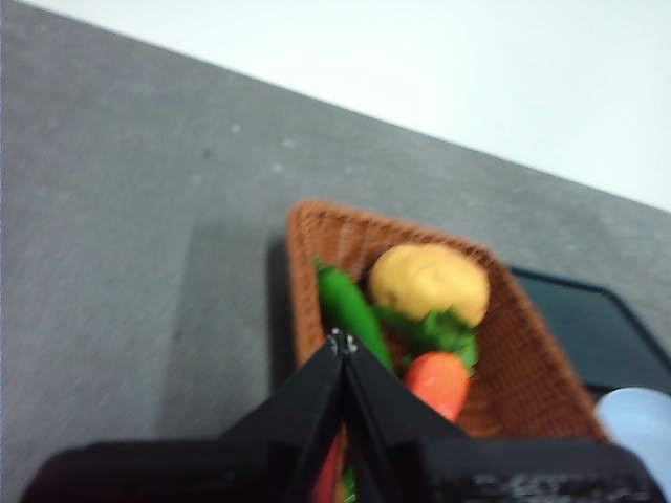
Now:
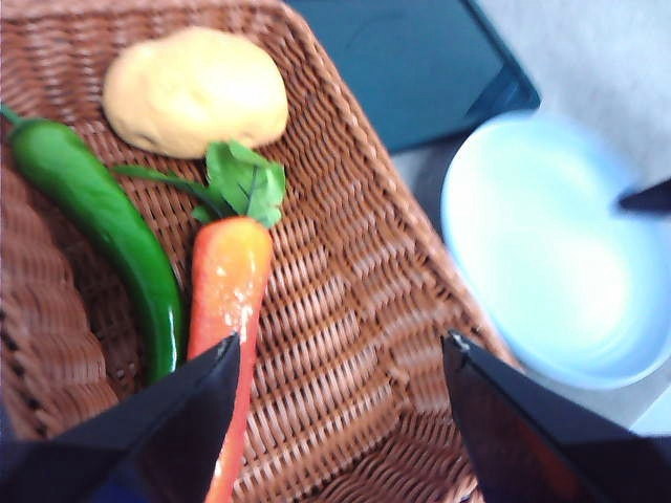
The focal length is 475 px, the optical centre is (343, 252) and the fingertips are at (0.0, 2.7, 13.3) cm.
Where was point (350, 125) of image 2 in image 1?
[531, 330]
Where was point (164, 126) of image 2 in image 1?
[408, 291]
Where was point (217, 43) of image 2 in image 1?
[450, 256]
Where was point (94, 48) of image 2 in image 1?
[372, 244]
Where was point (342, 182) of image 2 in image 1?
[519, 373]
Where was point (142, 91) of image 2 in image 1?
[402, 266]
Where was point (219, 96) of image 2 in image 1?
[449, 280]
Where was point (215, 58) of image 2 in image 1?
[450, 260]
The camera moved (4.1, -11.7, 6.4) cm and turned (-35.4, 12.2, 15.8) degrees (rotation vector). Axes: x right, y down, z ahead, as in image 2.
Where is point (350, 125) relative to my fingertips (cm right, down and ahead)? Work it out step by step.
In image 1: (531, 330)
Lens distortion: small
With the camera's turn undone = (531, 330) rotated by (35.4, -12.2, -15.8) degrees = (407, -19)
Parallax in y = -19 − 125 = -144 px
Pixels from centre = -19 − 252 = -271 px
Depth = (focal length × move down − pixels from centre × move ahead) / parallax = (475 × (-11.7) − (-271) × 6.4) / (-144) = (-5557.5 − (-1734.4)) / (-144) = -3823.1 / (-144) = 26.5 cm
Right of the camera = (x − centre x) × depth / focal length = (350 − 343) × 26.5 / 475 = 0.4 cm
Down from the camera = (y − centre y) × depth / focal length = (125 − 252) × 26.5 / 475 = -7.1 cm
From the fingertips = (right, down, depth) − fingertips = (0.4, -7.1, 26.5) − (0.0, 2.7, 13.3) = (0.4, -9.8, 13.2) cm
If I closed now, would that point be between the fingertips? no
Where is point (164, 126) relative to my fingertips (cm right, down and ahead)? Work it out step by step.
In image 1: (408, 291)
Lens distortion: small
With the camera's turn undone = (408, 291) rotated by (35.4, -12.2, -15.8) degrees = (270, -34)
Parallax in y = -34 − 126 = -160 px
Pixels from centre = -34 − 252 = -286 px
Depth = (focal length × move down − pixels from centre × move ahead) / parallax = (475 × (-11.7) − (-286) × 6.4) / (-160) = (-5557.5 − (-1830.4)) / (-160) = -3727.1 / (-160) = 23.3 cm
Right of the camera = (x − centre x) × depth / focal length = (164 − 343) × 23.3 / 475 = -8.8 cm
Down from the camera = (y − centre y) × depth / focal length = (126 − 252) × 23.3 / 475 = -6.2 cm
From the fingertips = (right, down, depth) − fingertips = (-8.8, -6.2, 23.3) − (0.0, 2.7, 13.3) = (-8.8, -8.9, 10.0) cm
If I closed now, would that point be between the fingertips? no
